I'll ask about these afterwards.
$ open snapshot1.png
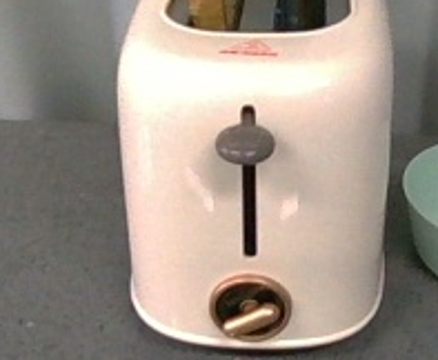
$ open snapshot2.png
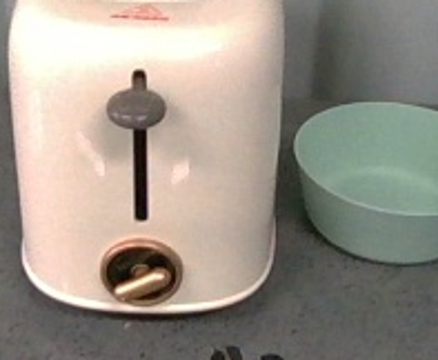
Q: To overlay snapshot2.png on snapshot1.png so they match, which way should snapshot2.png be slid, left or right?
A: Right
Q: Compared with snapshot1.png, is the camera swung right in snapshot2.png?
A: Yes
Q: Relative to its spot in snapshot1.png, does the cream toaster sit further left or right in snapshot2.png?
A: Left
